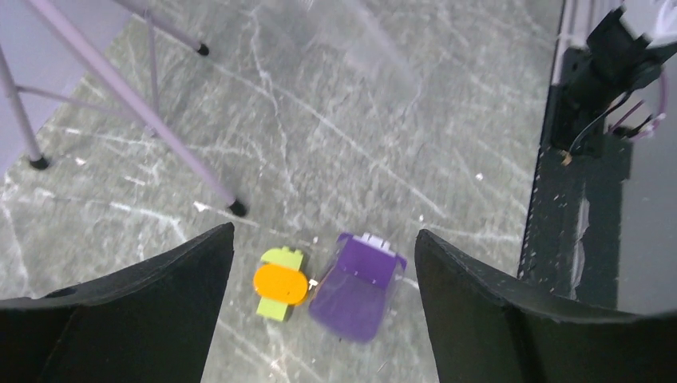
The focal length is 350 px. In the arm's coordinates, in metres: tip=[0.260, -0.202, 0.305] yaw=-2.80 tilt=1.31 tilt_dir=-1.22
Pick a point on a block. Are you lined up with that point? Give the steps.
Block: pixel (280, 283)
Going straight down, the gripper lands at: (332, 283)
Error right in the image: about -0.063 m
Error up in the image: about 0.022 m
Image right, in the arm's axes = (cos(yaw), sin(yaw)) = (cos(-2.80), sin(-2.80)) = (-0.942, -0.335)
Image up, in the arm's axes = (-sin(yaw), cos(yaw)) = (0.335, -0.942)
Move = error right * image right + error up * image up = -0.063 * (-0.942, -0.335) + 0.022 * (0.335, -0.942) = (0.067, 0.000) m
New position = tip + move = (0.260, -0.202) + (0.067, 0.000) = (0.327, -0.202) m
Length of the move = sqrt(0.067^2 + 0.000^2) = 0.067 m
Lined up (within 0.02 m)? 0.067 >= 0.02, so no
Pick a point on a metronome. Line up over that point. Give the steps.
Metronome: pixel (357, 286)
Going straight down, the gripper lands at: (332, 283)
Error right in the image: about 0.019 m
Error up in the image: about -0.004 m
Image right, in the arm's axes = (cos(yaw), sin(yaw)) = (cos(-2.80), sin(-2.80)) = (-0.942, -0.335)
Image up, in the arm's axes = (-sin(yaw), cos(yaw)) = (0.335, -0.942)
Move = error right * image right + error up * image up = 0.019 * (-0.942, -0.335) + (-0.004) * (0.335, -0.942) = (-0.019, -0.003) m
New position = tip + move = (0.260, -0.202) + (-0.019, -0.003) = (0.241, -0.205) m
Length of the move = sqrt((-0.019)^2 + (-0.003)^2) = 0.019 m
Lined up already (within 0.02 m)? 0.019 < 0.02, so yes
